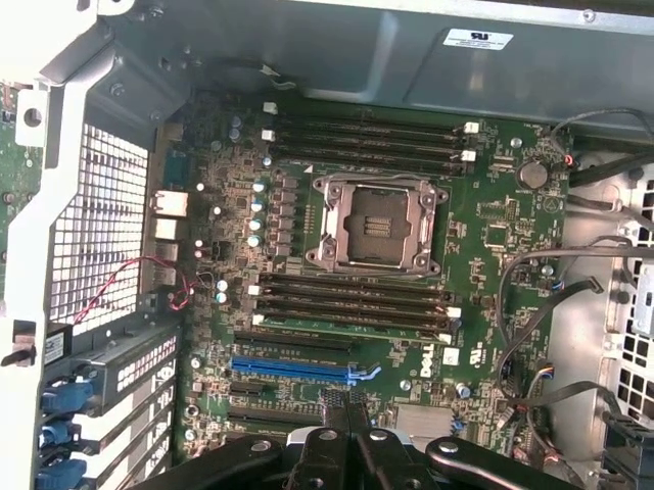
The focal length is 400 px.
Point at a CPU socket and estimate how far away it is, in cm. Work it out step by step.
Position in the image: (378, 218)
Endpoints: (375, 274), (378, 177)
Apparent span = √((378 - 375)² + (274 - 177)²) = 97 px
Real span ≈ 7.4 cm
Depth = focal length × real span / apparent span = 400 × 7.4 / 97 = 30.5 cm
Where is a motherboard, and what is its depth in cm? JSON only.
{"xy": [358, 230], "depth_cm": 30.8}
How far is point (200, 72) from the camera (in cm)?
26.7
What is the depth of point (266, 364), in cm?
30.9
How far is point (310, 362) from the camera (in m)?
0.314
